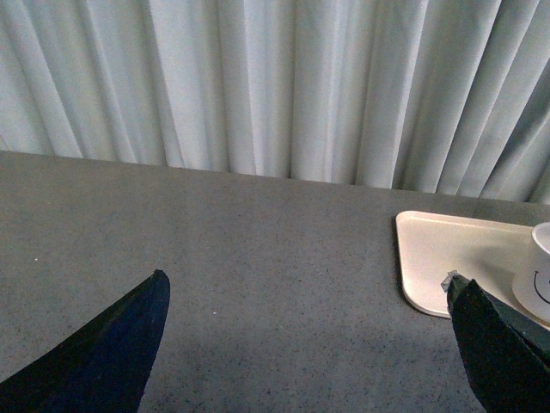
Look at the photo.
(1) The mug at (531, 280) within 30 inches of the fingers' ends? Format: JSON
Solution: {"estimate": true}
